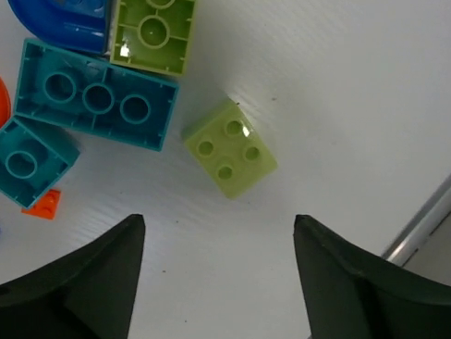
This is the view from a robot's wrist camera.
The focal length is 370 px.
- If a robot asked for the rightmost of the yellow-green lego @ [223, 141] and the blue arch picked the yellow-green lego @ [223, 141], did it make a mistake?
- no
- Turn this photo 90° to the right: does the blue arch end up above or below the yellow-green lego @ [223, 141]?
- above
